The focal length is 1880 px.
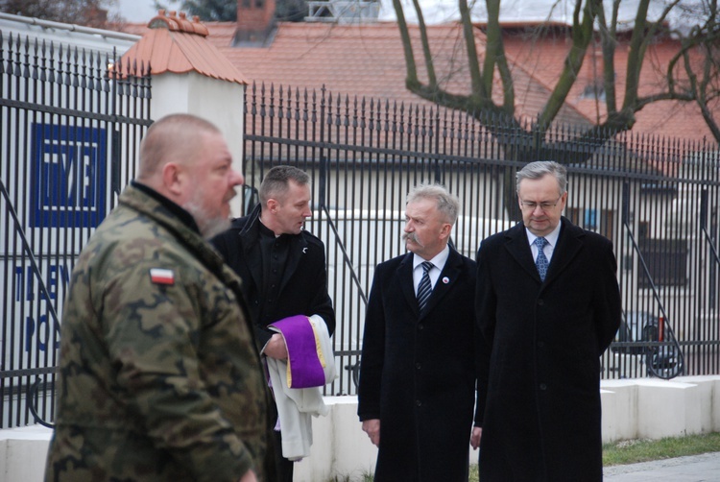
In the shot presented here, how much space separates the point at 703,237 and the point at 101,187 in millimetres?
9893

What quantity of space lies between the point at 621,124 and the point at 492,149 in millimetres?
11824

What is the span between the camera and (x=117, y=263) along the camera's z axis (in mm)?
4549

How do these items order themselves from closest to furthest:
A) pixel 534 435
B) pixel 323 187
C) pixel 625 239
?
pixel 534 435
pixel 323 187
pixel 625 239

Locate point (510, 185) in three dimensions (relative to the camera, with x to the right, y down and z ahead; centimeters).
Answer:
(133, -49, 1666)

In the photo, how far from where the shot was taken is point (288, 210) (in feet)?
29.3

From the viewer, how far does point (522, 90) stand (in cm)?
4893

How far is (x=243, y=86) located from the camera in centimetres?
1349

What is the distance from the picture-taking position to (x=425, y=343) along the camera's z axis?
9022 millimetres

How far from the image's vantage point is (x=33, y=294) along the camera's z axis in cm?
1139

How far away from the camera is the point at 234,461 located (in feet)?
14.9

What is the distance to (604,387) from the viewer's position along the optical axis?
17.1 meters

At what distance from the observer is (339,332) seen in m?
14.9

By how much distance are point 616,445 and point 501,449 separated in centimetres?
828

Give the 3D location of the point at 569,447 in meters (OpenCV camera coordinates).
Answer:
(0.97, 0.95, 8.67)

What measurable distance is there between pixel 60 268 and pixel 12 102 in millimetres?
1435

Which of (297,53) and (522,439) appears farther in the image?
(297,53)

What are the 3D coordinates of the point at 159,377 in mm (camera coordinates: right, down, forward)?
(-470, 321, 4408)

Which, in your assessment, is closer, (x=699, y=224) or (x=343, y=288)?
(x=343, y=288)

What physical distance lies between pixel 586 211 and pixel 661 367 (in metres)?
1.99

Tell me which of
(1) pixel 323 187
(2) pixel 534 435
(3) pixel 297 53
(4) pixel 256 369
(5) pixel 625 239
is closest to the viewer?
(4) pixel 256 369

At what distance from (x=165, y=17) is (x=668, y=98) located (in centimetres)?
1834

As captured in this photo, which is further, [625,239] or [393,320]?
[625,239]
